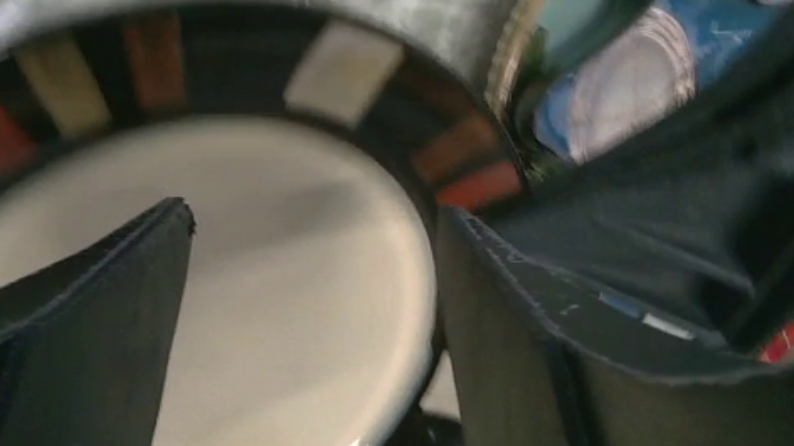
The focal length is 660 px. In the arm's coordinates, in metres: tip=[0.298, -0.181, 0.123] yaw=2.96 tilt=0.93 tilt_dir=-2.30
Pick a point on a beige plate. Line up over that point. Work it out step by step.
Beige plate: at (224, 286)
Spot straight below the gripper: (236, 187)
Offset right in the picture ~ 0.002 m
Offset up in the picture ~ -0.033 m
Picture right, in the arm's axes = (cos(yaw), sin(yaw)) = (cos(2.96), sin(2.96)) = (-0.984, 0.181)
Picture up, in the arm's axes = (-sin(yaw), cos(yaw)) = (-0.181, -0.984)
Move = offset right * picture right + offset up * picture up = 0.002 * (-0.984, 0.181) + (-0.033) * (-0.181, -0.984) = (0.004, 0.033) m
Target = tip + move = (0.298, -0.181) + (0.004, 0.033) = (0.302, -0.148) m
Distance to move = sqrt(0.004**2 + 0.033**2) = 0.033 m
Lined up already (within 0.02 m)? 0.033 >= 0.02, so no
